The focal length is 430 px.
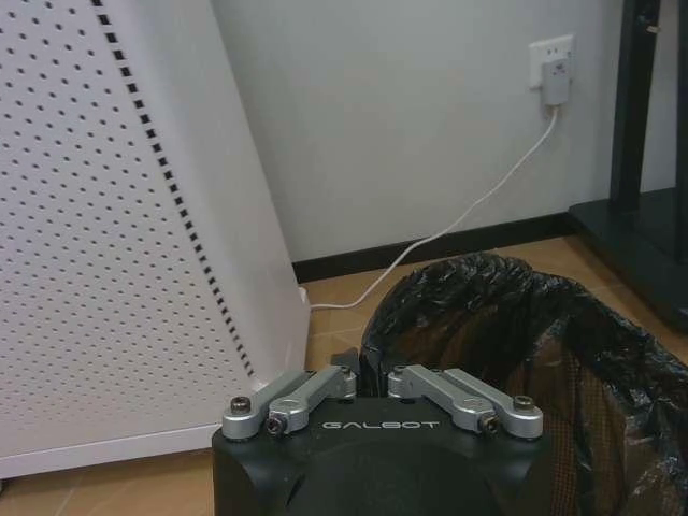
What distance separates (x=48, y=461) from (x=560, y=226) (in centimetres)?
107.0

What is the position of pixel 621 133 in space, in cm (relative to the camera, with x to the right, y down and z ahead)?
(51.4, -24.6, 78.0)

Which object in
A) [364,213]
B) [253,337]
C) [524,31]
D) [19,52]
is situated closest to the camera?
[19,52]

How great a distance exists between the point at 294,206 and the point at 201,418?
0.549 m

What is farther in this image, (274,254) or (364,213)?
(364,213)

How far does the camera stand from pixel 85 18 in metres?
0.351

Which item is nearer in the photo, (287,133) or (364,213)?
(287,133)

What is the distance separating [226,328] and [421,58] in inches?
25.89

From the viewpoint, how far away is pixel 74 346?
0.509 metres

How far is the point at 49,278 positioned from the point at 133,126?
0.209m

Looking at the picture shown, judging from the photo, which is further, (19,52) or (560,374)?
(19,52)

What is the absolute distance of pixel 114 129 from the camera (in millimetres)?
392

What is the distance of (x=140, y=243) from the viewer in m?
0.446

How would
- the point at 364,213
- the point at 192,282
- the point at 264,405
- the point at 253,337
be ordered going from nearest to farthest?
the point at 264,405
the point at 192,282
the point at 253,337
the point at 364,213

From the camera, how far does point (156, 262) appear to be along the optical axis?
457 mm

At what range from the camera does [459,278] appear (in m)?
0.268

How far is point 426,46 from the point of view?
823 millimetres

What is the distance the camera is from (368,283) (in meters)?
0.998

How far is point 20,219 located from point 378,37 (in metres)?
0.682

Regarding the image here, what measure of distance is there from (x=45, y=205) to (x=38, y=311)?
137 millimetres

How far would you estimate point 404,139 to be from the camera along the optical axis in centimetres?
90.8

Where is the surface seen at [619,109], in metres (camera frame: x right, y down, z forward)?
(0.505, -0.289, 0.771)

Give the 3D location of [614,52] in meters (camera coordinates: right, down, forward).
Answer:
(0.525, -0.418, 0.818)
